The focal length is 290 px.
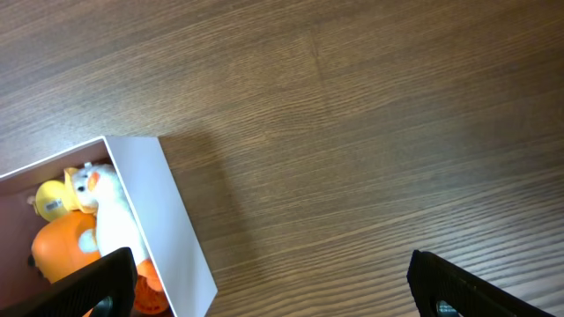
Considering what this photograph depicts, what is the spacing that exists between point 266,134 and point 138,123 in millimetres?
147

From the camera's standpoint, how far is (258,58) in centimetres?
31.2

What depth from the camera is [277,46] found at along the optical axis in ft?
1.018

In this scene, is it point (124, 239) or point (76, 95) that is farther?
point (76, 95)

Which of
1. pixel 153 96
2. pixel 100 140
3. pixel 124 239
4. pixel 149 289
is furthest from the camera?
pixel 153 96

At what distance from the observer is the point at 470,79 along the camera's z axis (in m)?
0.299

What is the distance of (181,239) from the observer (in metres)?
0.290

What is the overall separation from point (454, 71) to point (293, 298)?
0.995 feet

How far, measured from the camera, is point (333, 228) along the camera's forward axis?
1.036 ft

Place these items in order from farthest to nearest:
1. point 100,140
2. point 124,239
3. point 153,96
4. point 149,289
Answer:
point 153,96 > point 149,289 > point 124,239 > point 100,140

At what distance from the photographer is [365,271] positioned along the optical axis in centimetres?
31.6

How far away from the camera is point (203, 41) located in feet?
1.034

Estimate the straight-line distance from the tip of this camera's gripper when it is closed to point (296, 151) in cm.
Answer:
22.4

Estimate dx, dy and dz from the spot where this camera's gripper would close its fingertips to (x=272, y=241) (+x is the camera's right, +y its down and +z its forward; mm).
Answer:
(-7, 60, 226)

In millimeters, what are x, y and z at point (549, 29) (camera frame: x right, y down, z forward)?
(278, -132, 293)

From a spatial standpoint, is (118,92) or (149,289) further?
(118,92)

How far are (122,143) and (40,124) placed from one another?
165mm

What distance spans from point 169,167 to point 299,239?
16.7 centimetres

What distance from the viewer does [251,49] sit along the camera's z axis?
31.2cm

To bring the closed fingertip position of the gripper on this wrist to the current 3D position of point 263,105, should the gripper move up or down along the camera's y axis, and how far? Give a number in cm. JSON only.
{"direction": "up", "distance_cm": 9.2}

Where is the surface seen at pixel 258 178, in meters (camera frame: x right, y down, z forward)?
(-0.023, 0.023, 0.318)

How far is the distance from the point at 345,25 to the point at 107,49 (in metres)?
0.267

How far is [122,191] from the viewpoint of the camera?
286mm

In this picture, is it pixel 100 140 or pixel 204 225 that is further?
pixel 204 225

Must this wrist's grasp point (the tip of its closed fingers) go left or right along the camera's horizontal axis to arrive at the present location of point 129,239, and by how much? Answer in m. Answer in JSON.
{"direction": "left", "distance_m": 0.140}

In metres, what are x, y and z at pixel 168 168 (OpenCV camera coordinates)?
(-0.124, 0.013, 0.321)

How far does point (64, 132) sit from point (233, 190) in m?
0.210
